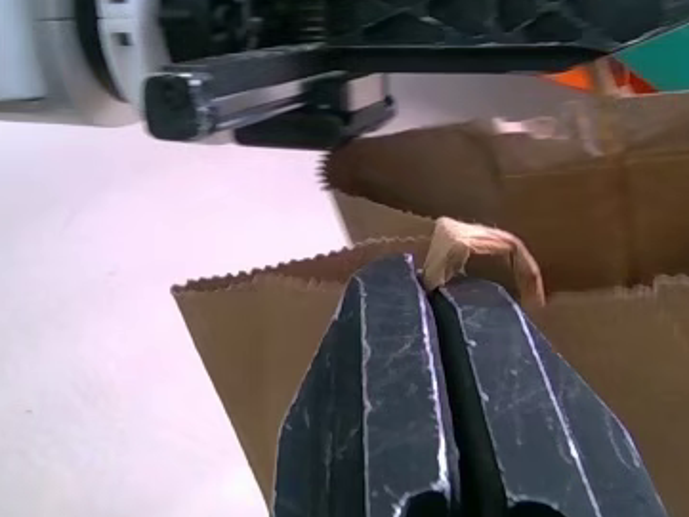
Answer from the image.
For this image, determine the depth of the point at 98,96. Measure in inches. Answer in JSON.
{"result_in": 7.7}

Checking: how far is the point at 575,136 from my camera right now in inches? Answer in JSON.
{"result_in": 5.6}

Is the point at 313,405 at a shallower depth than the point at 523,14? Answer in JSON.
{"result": true}

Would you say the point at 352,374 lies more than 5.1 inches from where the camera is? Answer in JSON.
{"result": false}

